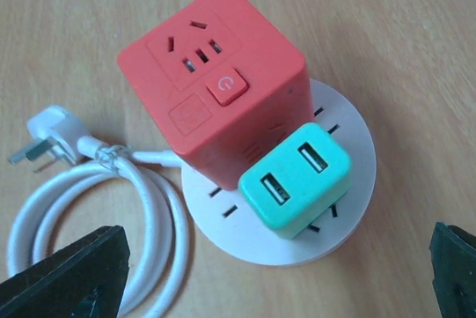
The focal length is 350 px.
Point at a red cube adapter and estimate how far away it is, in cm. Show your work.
Location: (220, 80)
Opposite edges: (162, 134), (277, 31)
Size in the image = √((277 - 162)² + (134 - 31)²) = 154 px
True size ≈ 5.8 cm
Distance = focal length × true size / size in the image = 350 × 5.8 / 154 = 13.2 cm
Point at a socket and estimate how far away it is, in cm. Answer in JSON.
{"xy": [222, 213], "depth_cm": 17.0}
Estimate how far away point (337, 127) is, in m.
0.179
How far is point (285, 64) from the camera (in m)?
0.128
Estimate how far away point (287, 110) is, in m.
0.143
